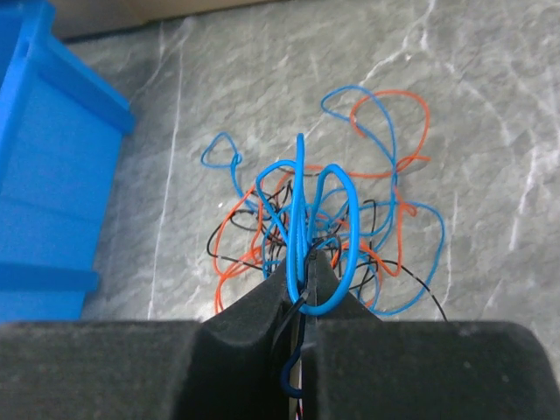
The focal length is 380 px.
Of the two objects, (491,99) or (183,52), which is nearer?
(491,99)

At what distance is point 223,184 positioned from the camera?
0.32 metres

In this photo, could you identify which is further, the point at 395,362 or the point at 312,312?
the point at 312,312

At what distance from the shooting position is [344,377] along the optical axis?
1.18 inches

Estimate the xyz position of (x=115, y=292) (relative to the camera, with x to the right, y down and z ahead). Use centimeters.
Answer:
(-13.1, 6.7, 32.0)

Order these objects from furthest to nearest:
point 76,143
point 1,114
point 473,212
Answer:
point 76,143 → point 473,212 → point 1,114

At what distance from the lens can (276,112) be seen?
324 mm

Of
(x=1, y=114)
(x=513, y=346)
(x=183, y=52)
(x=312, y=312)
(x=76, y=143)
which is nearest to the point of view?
(x=513, y=346)

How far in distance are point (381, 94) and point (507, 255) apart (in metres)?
0.16

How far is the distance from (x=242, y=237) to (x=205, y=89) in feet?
0.46

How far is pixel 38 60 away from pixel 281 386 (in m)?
0.26

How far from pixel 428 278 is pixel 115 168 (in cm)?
27.5

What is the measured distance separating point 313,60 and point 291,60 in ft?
0.06

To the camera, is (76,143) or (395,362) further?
(76,143)

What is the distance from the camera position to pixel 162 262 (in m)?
0.32

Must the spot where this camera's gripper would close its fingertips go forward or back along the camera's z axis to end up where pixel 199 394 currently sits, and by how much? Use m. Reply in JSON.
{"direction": "back", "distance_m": 0.112}

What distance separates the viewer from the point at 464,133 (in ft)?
0.93

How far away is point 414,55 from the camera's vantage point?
1.010ft

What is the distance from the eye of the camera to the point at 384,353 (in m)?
0.03

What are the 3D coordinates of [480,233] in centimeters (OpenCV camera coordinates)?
(14.8, 1.7, 26.6)

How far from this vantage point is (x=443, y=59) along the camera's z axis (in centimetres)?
30.2

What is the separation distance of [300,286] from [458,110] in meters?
0.25

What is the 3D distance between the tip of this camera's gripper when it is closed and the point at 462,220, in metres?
0.17

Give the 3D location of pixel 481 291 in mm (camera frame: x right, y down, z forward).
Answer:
(144, 59, 257)

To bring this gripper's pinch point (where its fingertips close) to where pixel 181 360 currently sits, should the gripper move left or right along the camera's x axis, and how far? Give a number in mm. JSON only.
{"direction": "left", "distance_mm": 19}

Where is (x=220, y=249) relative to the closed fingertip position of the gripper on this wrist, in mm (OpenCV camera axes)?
(-57, 14, 159)

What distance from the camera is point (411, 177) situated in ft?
0.94
